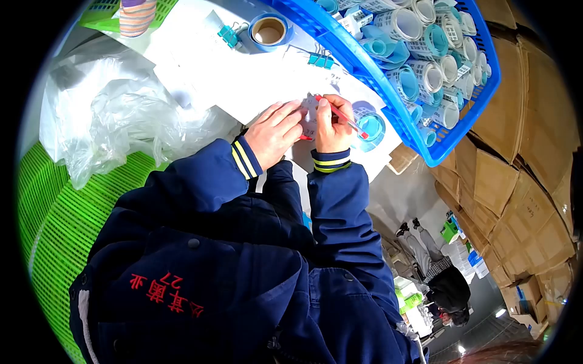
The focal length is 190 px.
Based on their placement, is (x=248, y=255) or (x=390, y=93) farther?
(x=390, y=93)

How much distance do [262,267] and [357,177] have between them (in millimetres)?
204

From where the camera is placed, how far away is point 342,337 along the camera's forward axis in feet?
0.492

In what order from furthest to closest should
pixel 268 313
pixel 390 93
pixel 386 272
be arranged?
pixel 386 272, pixel 390 93, pixel 268 313

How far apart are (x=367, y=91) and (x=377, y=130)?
0.257ft

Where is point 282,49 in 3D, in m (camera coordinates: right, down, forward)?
(-0.034, -0.237, 0.237)

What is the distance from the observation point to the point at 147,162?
0.639 m

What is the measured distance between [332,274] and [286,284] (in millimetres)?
91

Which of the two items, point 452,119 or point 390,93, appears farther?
point 452,119

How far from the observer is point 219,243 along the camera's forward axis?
0.196 meters

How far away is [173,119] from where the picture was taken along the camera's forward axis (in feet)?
1.109

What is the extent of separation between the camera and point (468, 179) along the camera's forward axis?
2.560ft

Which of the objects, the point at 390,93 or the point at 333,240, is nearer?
the point at 390,93

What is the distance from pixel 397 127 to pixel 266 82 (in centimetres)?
29.2

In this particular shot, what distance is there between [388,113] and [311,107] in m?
0.162

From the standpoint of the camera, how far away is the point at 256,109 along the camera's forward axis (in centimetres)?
29.8

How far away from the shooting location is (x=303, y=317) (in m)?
0.148

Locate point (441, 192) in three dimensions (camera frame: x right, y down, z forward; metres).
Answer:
(1.549, -0.021, 1.664)

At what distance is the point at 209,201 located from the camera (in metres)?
0.263

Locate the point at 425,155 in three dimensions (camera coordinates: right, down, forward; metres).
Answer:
(0.243, -0.077, 0.306)

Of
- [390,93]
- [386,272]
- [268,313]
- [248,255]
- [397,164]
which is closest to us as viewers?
[268,313]

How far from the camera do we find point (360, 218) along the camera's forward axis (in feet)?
1.031

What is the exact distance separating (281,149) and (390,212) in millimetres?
1838
